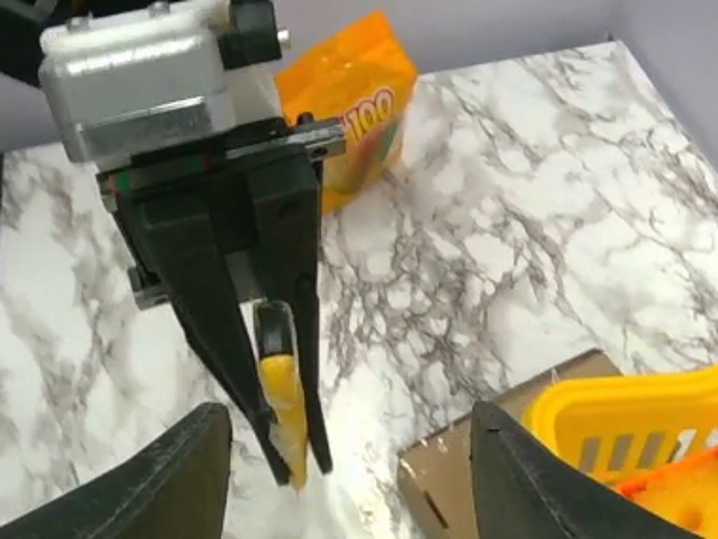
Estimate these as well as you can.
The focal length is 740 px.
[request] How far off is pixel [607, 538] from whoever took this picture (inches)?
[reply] 3.1
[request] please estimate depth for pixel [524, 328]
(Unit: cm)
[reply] 64.1
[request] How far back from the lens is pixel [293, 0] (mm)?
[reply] 791
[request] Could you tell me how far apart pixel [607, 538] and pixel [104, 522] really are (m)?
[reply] 0.059
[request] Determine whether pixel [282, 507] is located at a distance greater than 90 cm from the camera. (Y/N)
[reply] N
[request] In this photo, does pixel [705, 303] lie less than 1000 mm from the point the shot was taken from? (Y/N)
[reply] Y
